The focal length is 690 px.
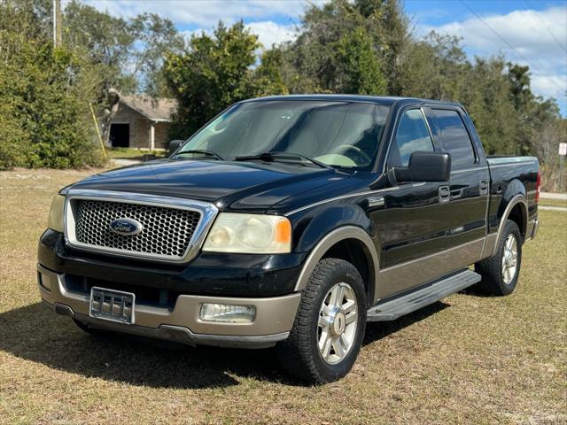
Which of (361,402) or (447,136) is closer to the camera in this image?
(361,402)

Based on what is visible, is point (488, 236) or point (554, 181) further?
point (554, 181)

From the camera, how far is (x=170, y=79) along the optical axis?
3206 cm

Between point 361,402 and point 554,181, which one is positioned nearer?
point 361,402

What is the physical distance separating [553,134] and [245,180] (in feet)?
190

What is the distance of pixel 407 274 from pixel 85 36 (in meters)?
46.9

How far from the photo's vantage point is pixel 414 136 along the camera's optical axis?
18.3 ft

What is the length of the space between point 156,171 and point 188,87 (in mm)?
27706

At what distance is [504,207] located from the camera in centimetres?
693

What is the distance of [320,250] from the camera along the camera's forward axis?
4.08m

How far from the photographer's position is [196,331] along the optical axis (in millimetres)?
3855

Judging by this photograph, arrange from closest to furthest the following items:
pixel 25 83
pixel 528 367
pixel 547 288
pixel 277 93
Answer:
1. pixel 528 367
2. pixel 547 288
3. pixel 25 83
4. pixel 277 93

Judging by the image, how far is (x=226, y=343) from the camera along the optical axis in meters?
3.90

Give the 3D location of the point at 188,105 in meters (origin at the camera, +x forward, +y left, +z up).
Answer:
(32.16, 4.46, 5.00)

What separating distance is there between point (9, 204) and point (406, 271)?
969 centimetres

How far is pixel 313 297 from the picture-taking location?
4.07 m

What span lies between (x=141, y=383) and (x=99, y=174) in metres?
1.43

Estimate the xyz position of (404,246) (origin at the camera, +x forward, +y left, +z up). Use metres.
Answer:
(5.11, -0.90, -0.25)

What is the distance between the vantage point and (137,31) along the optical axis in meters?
56.0

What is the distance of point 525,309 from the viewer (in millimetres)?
6812

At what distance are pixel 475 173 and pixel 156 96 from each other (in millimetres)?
49924

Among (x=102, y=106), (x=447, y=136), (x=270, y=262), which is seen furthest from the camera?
(x=102, y=106)

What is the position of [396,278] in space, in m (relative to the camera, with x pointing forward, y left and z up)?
(5.09, -0.84, -0.49)
